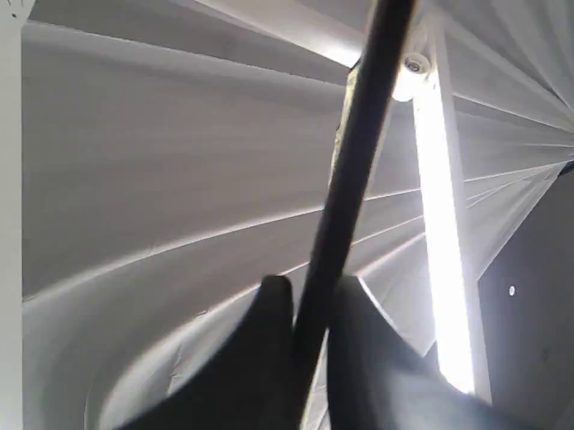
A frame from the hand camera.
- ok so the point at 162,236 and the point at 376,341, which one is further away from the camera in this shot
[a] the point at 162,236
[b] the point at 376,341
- [a] the point at 162,236
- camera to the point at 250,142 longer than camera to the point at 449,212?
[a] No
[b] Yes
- [b] Yes
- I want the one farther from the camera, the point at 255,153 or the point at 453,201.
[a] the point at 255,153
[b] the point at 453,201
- [a] the point at 255,153
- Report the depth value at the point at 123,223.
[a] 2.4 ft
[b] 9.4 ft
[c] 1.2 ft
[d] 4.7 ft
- [d] 4.7 ft
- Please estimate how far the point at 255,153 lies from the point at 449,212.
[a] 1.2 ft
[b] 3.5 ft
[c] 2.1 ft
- [b] 3.5 ft
